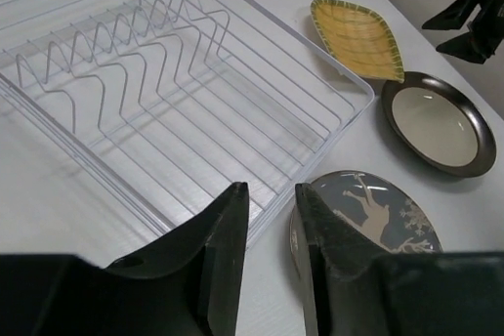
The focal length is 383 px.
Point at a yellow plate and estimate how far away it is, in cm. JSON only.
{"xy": [359, 36], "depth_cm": 72.6}
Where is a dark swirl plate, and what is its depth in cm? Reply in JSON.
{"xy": [390, 215], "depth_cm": 51.1}
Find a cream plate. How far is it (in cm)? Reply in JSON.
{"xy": [439, 124], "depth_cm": 66.4}
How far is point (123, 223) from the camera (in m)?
0.406
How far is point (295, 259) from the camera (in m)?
0.430
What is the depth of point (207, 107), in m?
0.532
